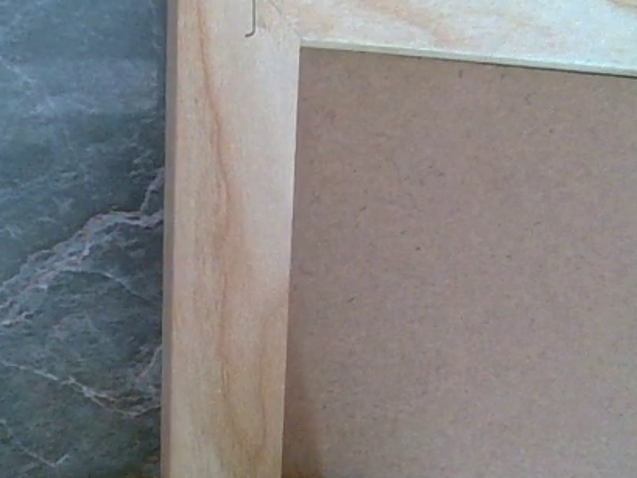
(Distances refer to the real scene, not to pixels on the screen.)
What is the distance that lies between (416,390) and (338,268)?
2.3 cm

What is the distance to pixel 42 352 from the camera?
8.3cm

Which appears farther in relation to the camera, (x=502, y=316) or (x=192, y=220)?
(x=502, y=316)

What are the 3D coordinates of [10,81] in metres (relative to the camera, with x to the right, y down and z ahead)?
(-0.041, -0.021, 0.079)

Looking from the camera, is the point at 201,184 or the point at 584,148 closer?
the point at 201,184

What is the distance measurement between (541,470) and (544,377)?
0.016 metres

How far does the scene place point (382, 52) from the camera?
8.4cm

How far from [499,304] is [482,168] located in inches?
0.83

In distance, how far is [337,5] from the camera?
0.079 metres

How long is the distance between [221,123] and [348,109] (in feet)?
0.065

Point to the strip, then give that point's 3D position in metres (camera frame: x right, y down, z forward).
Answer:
[226, 296], at (-0.012, 0.007, 0.076)

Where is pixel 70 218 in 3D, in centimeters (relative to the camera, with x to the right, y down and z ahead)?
(-3.5, -0.3, 8.3)

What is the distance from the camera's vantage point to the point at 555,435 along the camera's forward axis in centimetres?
10.3

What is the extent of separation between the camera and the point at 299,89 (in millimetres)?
83

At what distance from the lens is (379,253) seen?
0.297ft

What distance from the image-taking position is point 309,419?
0.090 metres

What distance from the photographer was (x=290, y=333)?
0.288 feet
